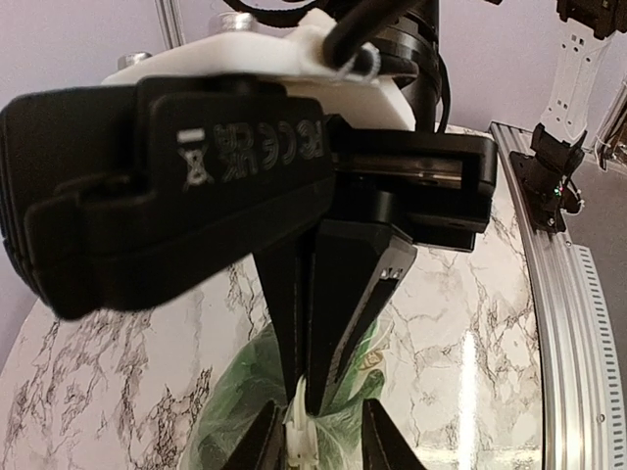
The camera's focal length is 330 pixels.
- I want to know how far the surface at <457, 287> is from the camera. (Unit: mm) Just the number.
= 392
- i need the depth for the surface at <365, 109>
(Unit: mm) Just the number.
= 78
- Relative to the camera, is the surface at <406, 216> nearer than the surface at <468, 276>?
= Yes.
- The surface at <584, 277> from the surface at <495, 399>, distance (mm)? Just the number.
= 257
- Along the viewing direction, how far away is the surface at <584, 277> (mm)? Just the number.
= 390
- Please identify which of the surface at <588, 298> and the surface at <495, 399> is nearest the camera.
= surface at <495, 399>
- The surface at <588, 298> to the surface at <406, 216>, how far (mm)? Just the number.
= 457
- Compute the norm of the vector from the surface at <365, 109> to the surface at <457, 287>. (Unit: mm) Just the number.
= 365
